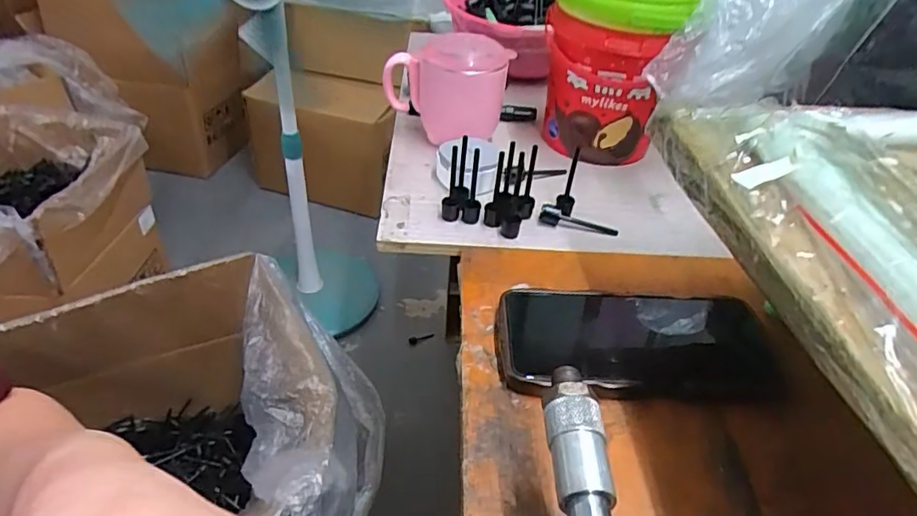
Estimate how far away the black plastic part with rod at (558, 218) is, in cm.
46.6
